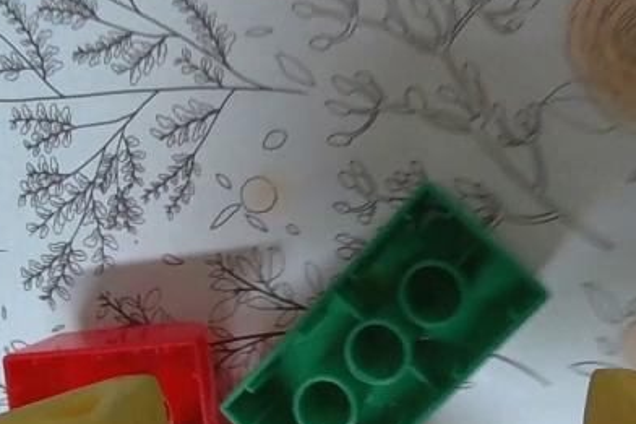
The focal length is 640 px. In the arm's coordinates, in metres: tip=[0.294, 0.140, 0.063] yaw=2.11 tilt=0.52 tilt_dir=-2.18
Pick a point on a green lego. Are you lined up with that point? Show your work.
Green lego: pixel (388, 346)
Going straight down, the gripper lands at: (410, 348)
Error right in the picture ≈ -0.004 m
Error up in the picture ≈ 0.000 m
Picture right, in the arm's axes = (cos(yaw), sin(yaw)) = (cos(2.11), sin(2.11)) = (-0.513, 0.858)
Picture up, in the arm's axes = (-sin(yaw), cos(yaw)) = (-0.858, -0.513)
Move = error right × picture right + error up × picture up = -0.004 × (-0.513, 0.858) + 0.000 × (-0.858, -0.513) = (0.002, -0.003) m
Goal = tip + move = (0.294, 0.140) + (0.002, -0.003) = (0.296, 0.137) m
Distance to move = √(0.002² + (-0.003)²) = 0.004 m
Lined up (within 0.02 m)? 0.004 < 0.02, so yes
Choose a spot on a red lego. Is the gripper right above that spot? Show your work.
Red lego: pixel (106, 364)
Going straight down, the gripper lands at: (410, 348)
Error right in the picture ≈ -0.065 m
Error up in the picture ≈ -0.005 m
Picture right, in the arm's axes = (cos(yaw), sin(yaw)) = (cos(2.11), sin(2.11)) = (-0.513, 0.858)
Picture up, in the arm's axes = (-sin(yaw), cos(yaw)) = (-0.858, -0.513)
Move = error right × picture right + error up × picture up = -0.065 × (-0.513, 0.858) + (-0.005) × (-0.858, -0.513) = (0.038, -0.053) m
Goal = tip + move = (0.294, 0.140) + (0.038, -0.053) = (0.332, 0.087) m
Distance to move = √(0.038² + (-0.053)²) = 0.065 m
Lined up (within 0.02 m)? 0.065 ≥ 0.02, so no
